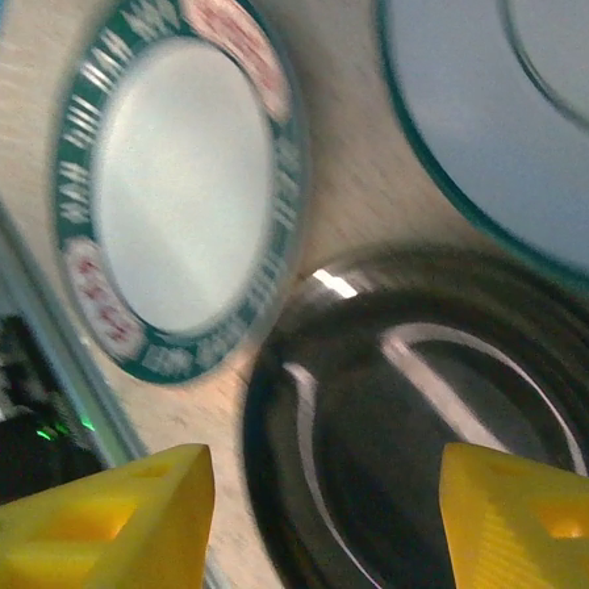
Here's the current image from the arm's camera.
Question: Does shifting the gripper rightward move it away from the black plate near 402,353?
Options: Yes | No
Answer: No

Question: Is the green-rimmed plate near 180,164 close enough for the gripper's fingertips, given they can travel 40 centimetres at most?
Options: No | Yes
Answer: Yes

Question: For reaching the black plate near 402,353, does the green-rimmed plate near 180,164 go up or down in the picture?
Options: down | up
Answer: down

